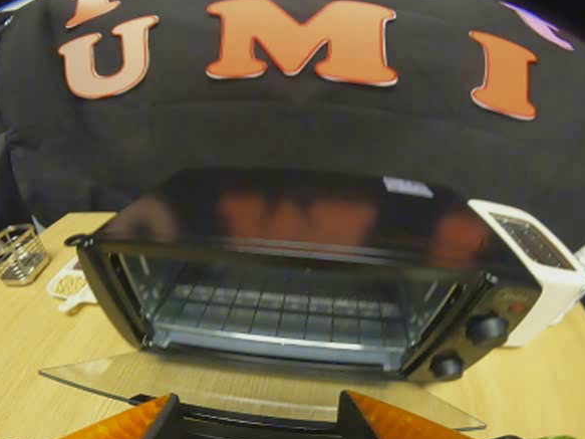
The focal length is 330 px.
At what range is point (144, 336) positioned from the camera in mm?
316

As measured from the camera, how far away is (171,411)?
0.109m

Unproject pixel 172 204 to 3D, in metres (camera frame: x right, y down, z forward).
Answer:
(-0.117, -0.021, 0.309)

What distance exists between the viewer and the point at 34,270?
0.487 meters

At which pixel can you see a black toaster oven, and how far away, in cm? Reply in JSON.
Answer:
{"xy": [302, 215], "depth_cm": 28.9}

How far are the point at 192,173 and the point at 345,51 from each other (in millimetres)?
364

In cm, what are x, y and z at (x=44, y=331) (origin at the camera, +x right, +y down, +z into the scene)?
(-36.7, 16.8, 35.9)

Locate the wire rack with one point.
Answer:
(282, 310)

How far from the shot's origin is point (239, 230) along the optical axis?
25.9 cm

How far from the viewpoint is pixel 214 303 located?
1.173 feet

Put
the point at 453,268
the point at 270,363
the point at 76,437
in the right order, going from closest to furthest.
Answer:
the point at 76,437 → the point at 453,268 → the point at 270,363

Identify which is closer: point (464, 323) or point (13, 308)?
point (464, 323)

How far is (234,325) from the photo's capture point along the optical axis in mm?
336

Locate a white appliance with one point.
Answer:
(538, 265)

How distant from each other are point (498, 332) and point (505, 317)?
0.017m

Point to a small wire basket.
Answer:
(16,253)

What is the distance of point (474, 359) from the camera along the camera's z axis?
25.0 centimetres

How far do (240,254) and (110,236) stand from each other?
11.7 centimetres

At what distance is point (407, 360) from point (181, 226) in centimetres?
25.7

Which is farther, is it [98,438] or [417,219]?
[417,219]

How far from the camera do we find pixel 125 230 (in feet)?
0.842
